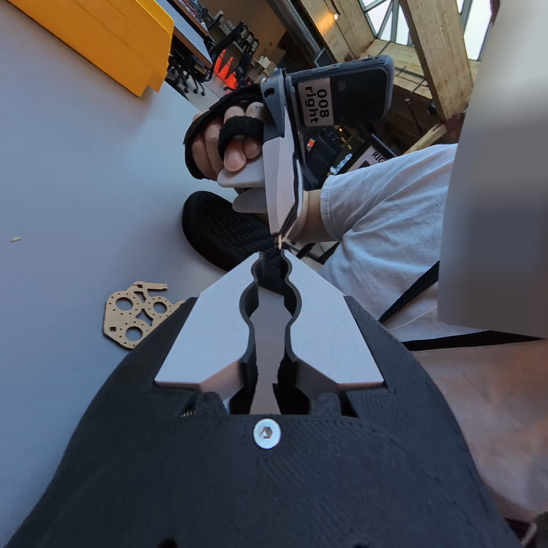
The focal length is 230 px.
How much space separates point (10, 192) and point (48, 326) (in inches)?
3.87

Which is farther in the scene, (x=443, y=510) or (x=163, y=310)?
(x=163, y=310)

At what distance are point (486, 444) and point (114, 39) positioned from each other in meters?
0.63

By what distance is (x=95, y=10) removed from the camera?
28.9 centimetres

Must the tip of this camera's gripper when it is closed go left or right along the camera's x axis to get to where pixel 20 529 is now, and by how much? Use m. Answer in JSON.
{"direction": "left", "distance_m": 0.045}

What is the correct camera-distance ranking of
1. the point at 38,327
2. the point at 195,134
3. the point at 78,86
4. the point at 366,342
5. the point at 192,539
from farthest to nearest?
the point at 78,86
the point at 195,134
the point at 38,327
the point at 366,342
the point at 192,539

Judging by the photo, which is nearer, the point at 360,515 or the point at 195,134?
the point at 360,515

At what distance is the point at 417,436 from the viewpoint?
0.05m

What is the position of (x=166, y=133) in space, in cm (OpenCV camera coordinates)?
(-17.0, -22.3, 36.4)

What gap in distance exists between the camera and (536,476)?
184mm

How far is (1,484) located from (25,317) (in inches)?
2.73

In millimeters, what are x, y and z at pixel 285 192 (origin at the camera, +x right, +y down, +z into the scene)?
(8, -53, 150)

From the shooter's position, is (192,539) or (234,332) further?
(234,332)

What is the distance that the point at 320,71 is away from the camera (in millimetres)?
203

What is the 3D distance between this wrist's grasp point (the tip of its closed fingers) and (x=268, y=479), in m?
0.12

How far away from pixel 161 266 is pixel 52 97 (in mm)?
213

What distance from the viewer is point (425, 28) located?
3.47 m

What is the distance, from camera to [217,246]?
24.2 centimetres

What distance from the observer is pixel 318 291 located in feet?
0.32

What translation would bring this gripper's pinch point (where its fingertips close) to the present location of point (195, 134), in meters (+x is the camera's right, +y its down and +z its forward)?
(-0.068, -0.109, 0.051)

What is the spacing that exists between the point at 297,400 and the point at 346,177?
0.36 m

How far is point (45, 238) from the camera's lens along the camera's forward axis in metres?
0.15

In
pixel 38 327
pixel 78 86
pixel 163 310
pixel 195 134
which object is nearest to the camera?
pixel 38 327

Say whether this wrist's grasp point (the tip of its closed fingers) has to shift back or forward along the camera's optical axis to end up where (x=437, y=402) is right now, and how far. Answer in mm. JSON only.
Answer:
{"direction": "back", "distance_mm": 93}

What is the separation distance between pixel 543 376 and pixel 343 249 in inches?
9.76

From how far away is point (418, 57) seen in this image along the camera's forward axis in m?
3.80

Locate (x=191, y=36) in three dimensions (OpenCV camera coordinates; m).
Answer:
(-0.511, -1.462, 1.416)
